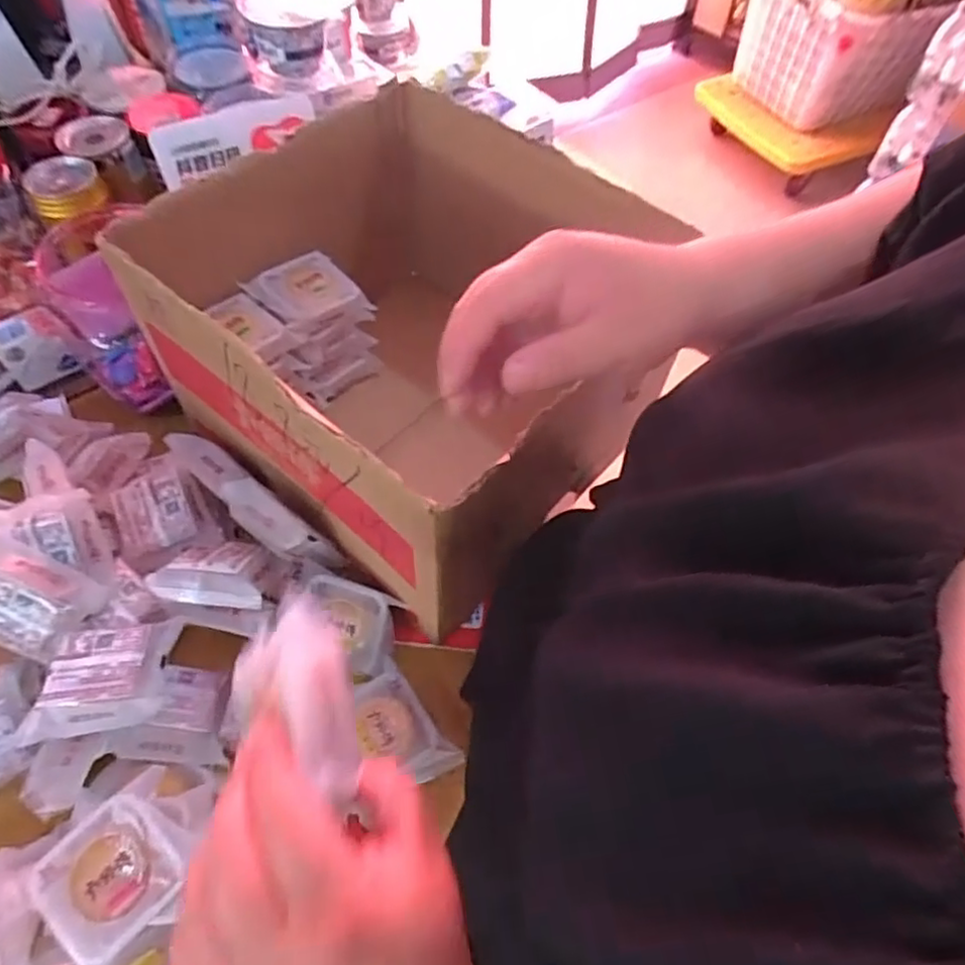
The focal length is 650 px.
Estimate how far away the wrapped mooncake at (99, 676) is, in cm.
43.8
